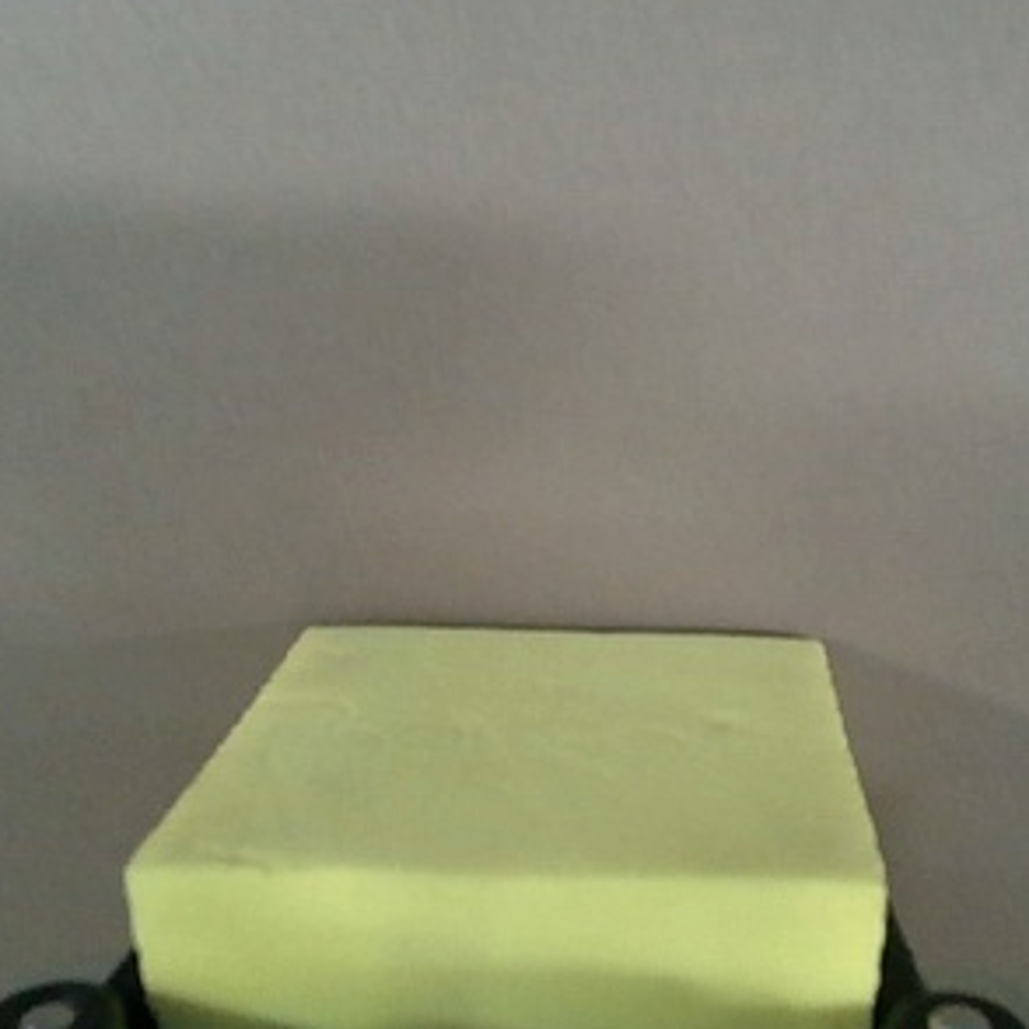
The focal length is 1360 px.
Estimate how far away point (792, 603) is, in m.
0.166
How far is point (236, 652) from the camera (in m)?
0.170
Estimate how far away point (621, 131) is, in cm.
15.4
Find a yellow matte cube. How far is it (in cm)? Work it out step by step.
Pixel: (505, 918)
Edges: (138, 936), (880, 936)
Apparent size = 880 - 138 = 742 px
True size ≈ 6.2 cm
Distance = focal length × true size / apparent size = 1360 × 6.2 / 742 = 11.4 cm
